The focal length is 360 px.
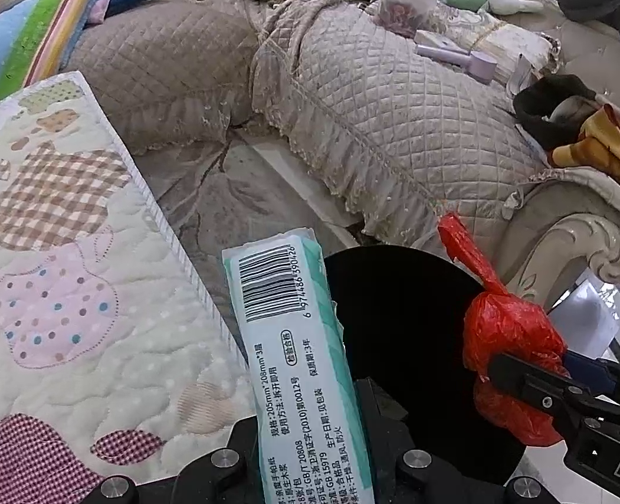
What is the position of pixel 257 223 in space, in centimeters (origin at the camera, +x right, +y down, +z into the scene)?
(-13.1, -7.3, 90.8)

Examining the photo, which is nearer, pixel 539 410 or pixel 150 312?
pixel 539 410

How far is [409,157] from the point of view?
0.683 metres

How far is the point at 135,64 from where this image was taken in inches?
30.62

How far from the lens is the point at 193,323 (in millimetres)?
197

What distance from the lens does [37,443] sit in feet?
0.432

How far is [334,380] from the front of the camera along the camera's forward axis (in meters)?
0.083

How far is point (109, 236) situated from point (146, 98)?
823 millimetres

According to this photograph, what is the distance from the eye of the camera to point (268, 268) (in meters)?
0.101

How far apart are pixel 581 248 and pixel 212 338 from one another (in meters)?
0.560

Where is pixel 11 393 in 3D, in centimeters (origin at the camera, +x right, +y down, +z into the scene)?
(-17.2, 7.2, 14.3)

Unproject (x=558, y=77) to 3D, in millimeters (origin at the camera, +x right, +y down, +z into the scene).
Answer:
(497, -382, 554)

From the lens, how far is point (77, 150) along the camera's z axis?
267 millimetres

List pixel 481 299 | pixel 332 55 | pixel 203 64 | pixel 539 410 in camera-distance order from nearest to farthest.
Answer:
pixel 539 410
pixel 481 299
pixel 332 55
pixel 203 64

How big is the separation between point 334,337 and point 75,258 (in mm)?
198

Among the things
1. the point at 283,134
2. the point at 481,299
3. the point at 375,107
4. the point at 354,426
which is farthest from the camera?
the point at 283,134

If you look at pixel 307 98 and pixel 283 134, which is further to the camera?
pixel 283 134

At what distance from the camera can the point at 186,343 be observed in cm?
18.7

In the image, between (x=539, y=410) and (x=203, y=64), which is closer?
(x=539, y=410)

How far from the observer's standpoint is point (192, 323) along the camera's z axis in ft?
0.645

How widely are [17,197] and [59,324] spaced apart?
0.140m

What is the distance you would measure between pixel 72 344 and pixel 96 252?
6.4cm

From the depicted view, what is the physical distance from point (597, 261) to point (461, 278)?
36.9 cm
